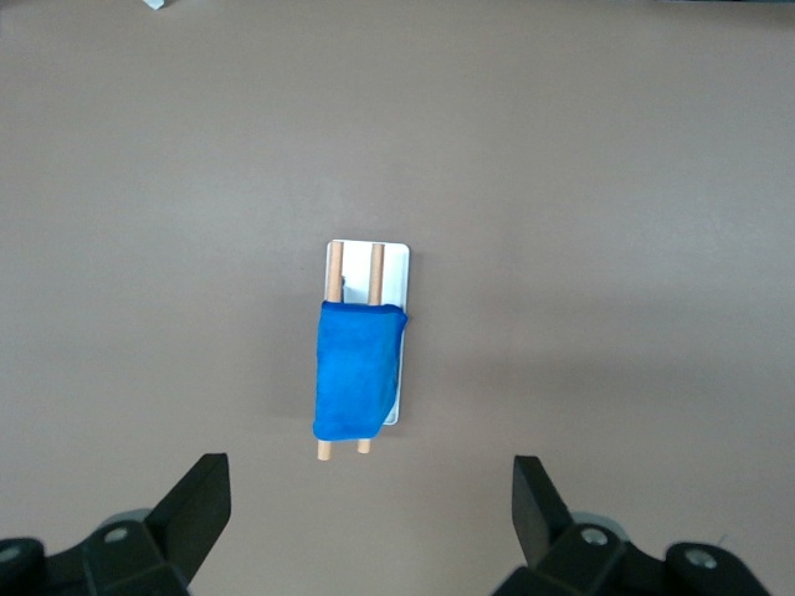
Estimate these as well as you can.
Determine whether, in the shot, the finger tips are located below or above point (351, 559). above
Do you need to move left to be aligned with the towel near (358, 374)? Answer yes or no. yes
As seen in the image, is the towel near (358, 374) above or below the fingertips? above
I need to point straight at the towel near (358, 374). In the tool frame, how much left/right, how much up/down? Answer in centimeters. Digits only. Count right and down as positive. -3.8, 4.8
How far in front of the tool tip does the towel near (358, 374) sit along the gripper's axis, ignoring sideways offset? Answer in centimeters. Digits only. 36.2
